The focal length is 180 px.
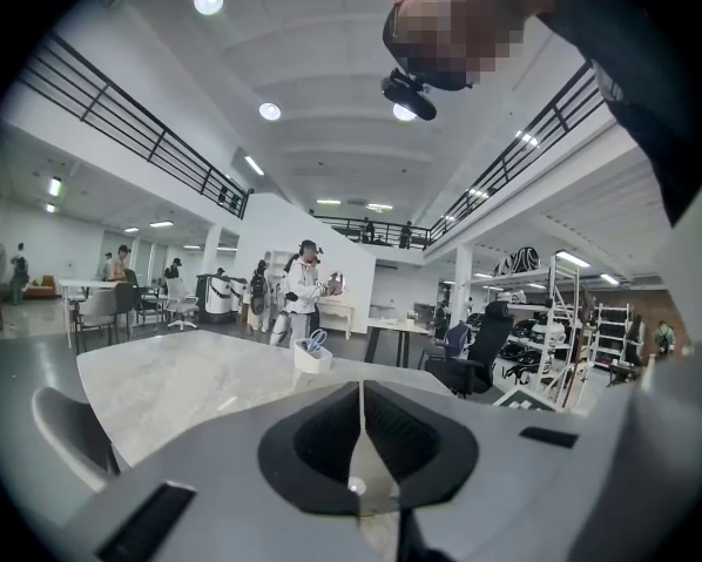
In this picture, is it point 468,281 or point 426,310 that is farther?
point 426,310

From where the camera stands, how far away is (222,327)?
3.11 m

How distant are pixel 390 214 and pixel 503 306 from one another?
8.37m

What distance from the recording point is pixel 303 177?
22.709 ft

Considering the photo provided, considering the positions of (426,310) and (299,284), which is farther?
(426,310)

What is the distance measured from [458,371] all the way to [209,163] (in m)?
5.92

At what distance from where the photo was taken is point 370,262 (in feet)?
14.43

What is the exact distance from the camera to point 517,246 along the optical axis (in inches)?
125.85

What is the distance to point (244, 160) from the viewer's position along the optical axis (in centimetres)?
538.2

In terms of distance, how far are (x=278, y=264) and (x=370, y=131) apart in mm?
4720

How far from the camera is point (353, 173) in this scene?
638.3 cm

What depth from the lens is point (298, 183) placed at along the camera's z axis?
24.079 ft

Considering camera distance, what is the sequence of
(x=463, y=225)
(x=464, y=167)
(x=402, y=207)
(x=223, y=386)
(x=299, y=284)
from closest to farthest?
(x=223, y=386) < (x=299, y=284) < (x=463, y=225) < (x=464, y=167) < (x=402, y=207)

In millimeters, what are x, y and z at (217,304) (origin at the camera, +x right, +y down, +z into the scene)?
(-2919, 482, 3325)

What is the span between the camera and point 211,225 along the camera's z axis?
3.74 m

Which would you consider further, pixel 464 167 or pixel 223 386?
pixel 464 167

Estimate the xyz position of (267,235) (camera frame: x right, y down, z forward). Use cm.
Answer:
(-225.9, -125.1, 446.2)

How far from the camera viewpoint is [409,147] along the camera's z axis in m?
4.68

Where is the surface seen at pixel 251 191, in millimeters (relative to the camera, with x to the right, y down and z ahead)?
(-3098, -2823, 4840)

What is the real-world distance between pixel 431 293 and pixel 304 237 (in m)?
4.66

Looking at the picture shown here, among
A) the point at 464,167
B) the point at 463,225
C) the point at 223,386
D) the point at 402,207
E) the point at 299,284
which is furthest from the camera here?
the point at 402,207

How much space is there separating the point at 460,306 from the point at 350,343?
2419mm

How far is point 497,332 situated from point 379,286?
4910mm
